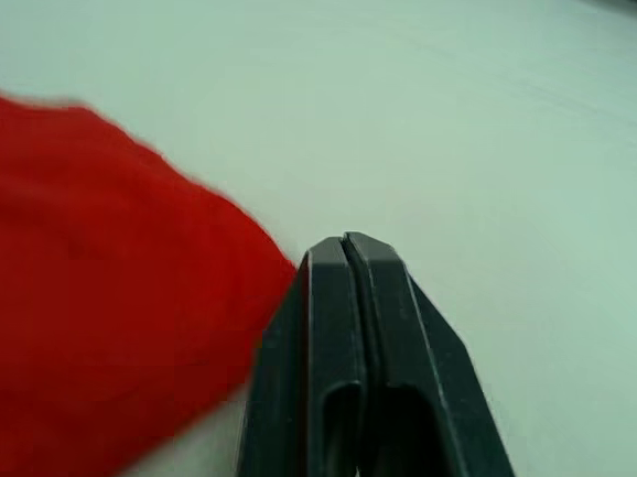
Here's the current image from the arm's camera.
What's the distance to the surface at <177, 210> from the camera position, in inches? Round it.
4 in.
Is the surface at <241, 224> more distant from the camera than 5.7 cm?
Yes.
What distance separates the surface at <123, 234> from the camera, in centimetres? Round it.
10 cm.
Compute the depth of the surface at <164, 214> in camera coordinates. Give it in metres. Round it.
0.11 m.
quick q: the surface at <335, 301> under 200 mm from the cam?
Yes.
